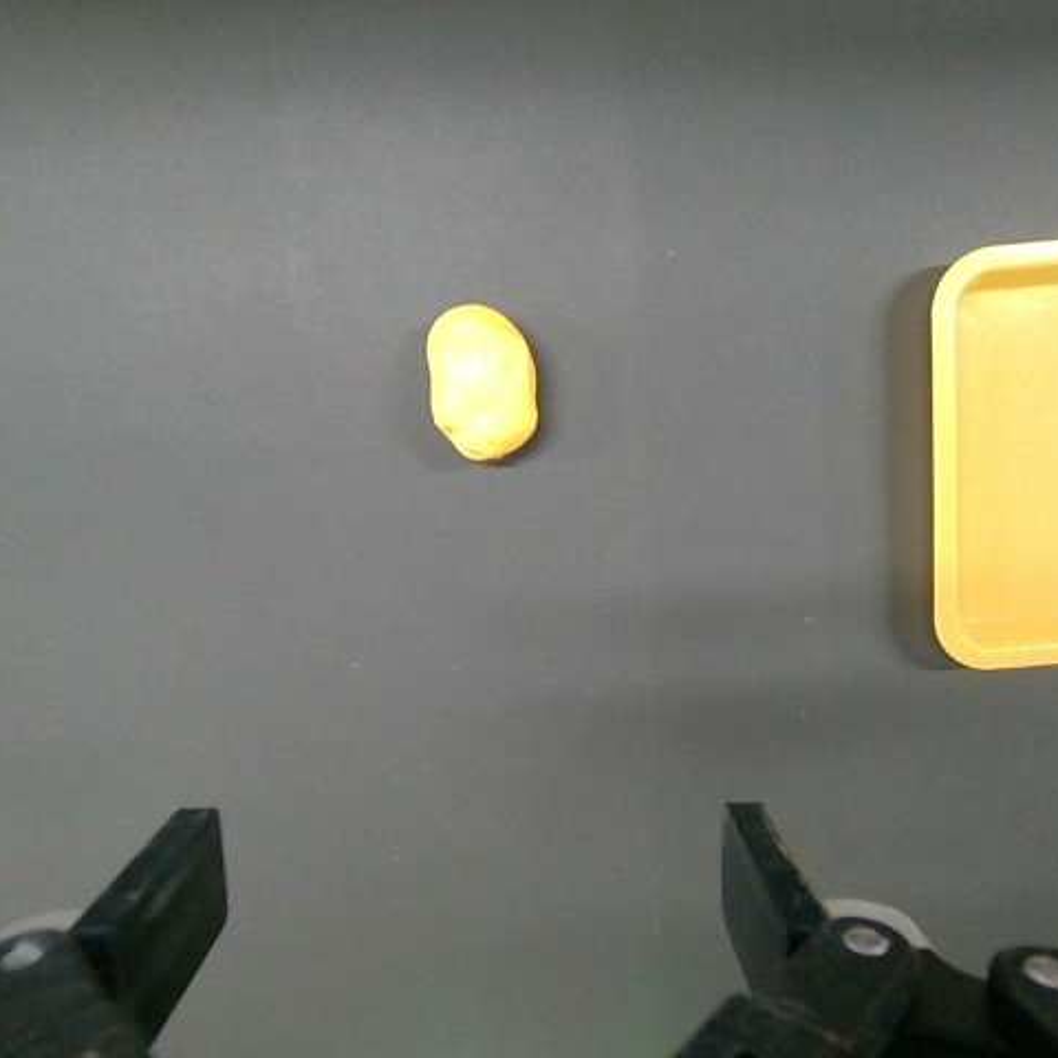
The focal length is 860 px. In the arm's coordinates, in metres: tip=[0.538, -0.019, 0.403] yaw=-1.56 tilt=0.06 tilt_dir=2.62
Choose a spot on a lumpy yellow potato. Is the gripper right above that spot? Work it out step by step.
Lumpy yellow potato: pixel (474, 351)
Spot straight below the gripper: (533, 545)
Error right in the picture ≈ -0.030 m
Error up in the picture ≈ 0.123 m
Picture right, in the arm's axes = (cos(yaw), sin(yaw)) = (cos(-1.56), sin(-1.56)) = (0.011, -1.000)
Picture up, in the arm's axes = (-sin(yaw), cos(yaw)) = (1.000, 0.011)
Move = error right × picture right + error up × picture up = -0.030 × (0.011, -1.000) + 0.123 × (1.000, 0.011) = (0.123, 0.031) m
New position = tip + move = (0.538, -0.019) + (0.123, 0.031) = (0.661, 0.012) m
Length of the move = √(0.123² + 0.031²) = 0.127 m
Lined up (within 0.02 m)? 0.127 ≥ 0.02, so no
